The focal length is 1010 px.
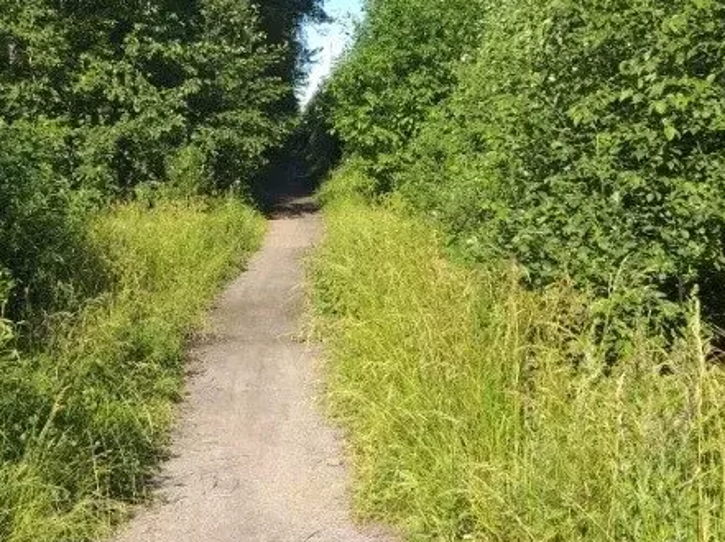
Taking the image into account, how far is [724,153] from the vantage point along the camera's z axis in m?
5.83

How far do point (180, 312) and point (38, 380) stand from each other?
387 centimetres

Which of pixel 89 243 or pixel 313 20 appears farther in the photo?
pixel 313 20

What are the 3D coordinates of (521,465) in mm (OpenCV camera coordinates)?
(700, 859, 4703)

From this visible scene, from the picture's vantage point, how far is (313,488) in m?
6.05

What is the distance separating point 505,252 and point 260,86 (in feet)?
51.2

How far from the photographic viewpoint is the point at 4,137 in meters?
9.18

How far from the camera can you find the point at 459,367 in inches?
240

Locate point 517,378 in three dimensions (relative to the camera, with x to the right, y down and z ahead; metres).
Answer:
(0.82, 0.57, 5.64)

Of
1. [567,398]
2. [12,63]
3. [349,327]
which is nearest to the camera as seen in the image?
[567,398]

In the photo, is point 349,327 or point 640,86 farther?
point 349,327

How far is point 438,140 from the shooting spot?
15.5 metres

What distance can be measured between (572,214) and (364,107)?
14126mm

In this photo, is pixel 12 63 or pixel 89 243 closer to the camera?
pixel 89 243

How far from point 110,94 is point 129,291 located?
857cm

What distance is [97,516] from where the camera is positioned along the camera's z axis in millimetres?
5385

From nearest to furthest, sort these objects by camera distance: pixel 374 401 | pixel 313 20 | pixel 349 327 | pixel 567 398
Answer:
pixel 567 398 → pixel 374 401 → pixel 349 327 → pixel 313 20

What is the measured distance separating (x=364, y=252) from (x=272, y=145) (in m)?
10.8

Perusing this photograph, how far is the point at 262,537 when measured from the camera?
535 centimetres

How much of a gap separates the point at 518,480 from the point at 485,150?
267 inches

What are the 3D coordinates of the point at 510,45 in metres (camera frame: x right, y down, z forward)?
(1.27, -1.96, 8.76)

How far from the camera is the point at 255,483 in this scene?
6140 mm

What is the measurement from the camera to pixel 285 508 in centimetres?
576
